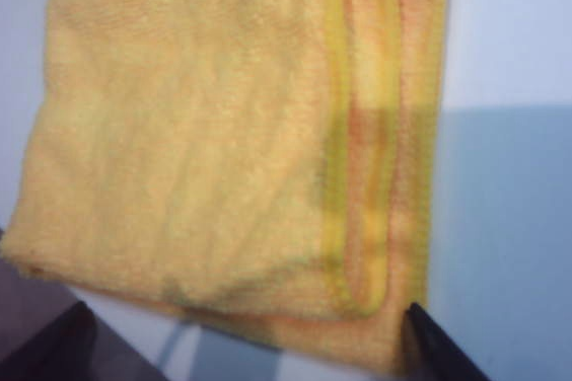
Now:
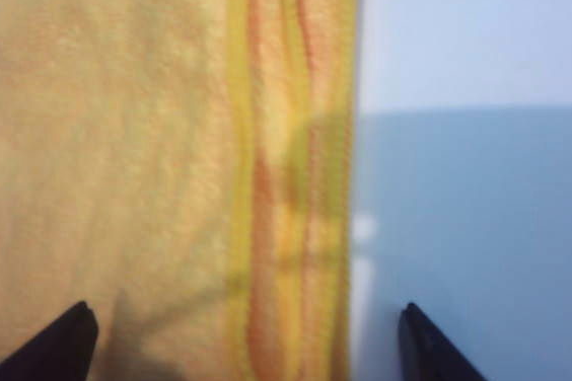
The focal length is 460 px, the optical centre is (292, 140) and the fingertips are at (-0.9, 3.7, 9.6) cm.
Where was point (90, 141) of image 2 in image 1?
[183, 89]
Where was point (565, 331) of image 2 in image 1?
out of view
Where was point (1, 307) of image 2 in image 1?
[97, 237]
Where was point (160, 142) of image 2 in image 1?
[253, 87]
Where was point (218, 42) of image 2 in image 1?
out of view
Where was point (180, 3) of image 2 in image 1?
out of view
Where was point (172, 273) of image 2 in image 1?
[266, 203]
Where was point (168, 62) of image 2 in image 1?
[263, 13]
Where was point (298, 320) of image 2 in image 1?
[384, 252]
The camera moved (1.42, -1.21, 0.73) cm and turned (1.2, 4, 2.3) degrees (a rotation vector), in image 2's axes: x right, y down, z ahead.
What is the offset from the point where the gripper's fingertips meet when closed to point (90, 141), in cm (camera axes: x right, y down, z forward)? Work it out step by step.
In image 1: (183, 89)
Lens distortion: small
Without the rotation = (183, 89) rotated by (-1.2, -4, -2.3) degrees = (147, 103)
Shift in x = 147 − 90 = 57 px
Pixels from centre = 147 − 292 = -145 px
Depth = (focal length × move right − pixels from centre × move ahead) / shift = (460 × 1.42 − (-145) × 0.73) / 57 = (653.2 − (-105.85)) / 57 = 759.05 / 57 = 13.3 cm
Right of the camera = (x − centre x) × depth / focal length = (90 − 292) × 13.3 / 460 = -5.8 cm
Down from the camera = (y − centre y) × depth / focal length = (141 − 140) × 13.3 / 460 = 0.0 cm
Offset = (right, down, depth) − fingertips = (-5.8, 0.0, 13.3) − (-0.9, 3.7, 9.6) = (-4.9, -3.7, 3.7) cm
Would the fingertips close on that exact spot? no
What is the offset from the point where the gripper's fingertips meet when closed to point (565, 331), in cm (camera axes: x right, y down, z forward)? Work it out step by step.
In image 1: out of view, so can't triangulate
Depth by eye ≈ 9.4 cm
Right of the camera = (x − centre x) × depth / focal length = (565 − 292) × 9.4 / 460 = 5.6 cm
Down from the camera = (y − centre y) × depth / focal length = (331 − 140) × 9.4 / 460 = 3.9 cm
Offset = (right, down, depth) − fingertips = (5.6, 3.9, 9.4) − (-0.9, 3.7, 9.6) = (6.5, 0.2, -0.2) cm
Would the fingertips close on that exact spot? no
